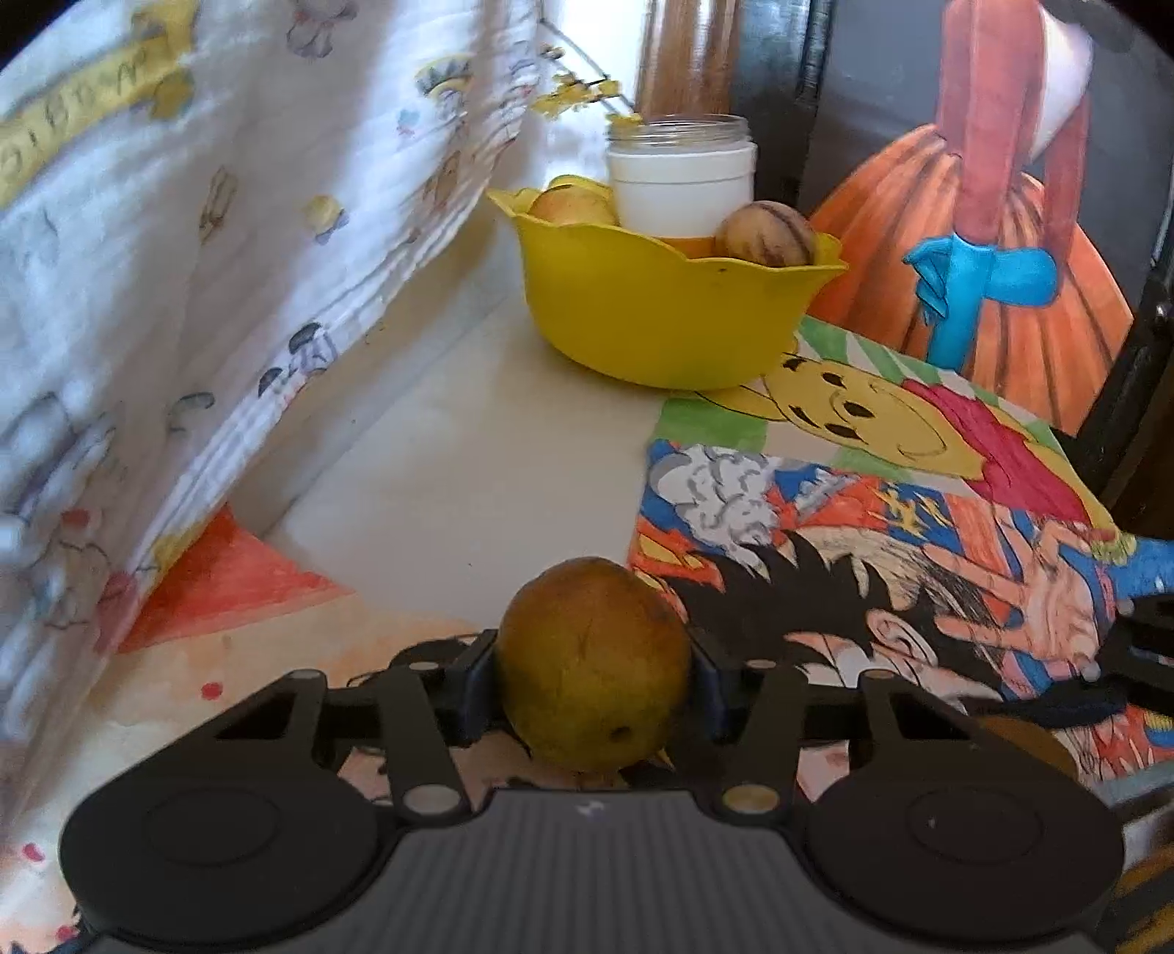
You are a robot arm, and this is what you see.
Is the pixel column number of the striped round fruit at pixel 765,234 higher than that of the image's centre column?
yes
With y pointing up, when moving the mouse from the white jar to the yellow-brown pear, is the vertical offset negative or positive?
negative
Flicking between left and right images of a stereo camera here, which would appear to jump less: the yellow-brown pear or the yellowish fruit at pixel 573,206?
the yellowish fruit
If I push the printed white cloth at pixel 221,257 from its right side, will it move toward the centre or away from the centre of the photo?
away from the centre
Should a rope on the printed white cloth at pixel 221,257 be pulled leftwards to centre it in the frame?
no
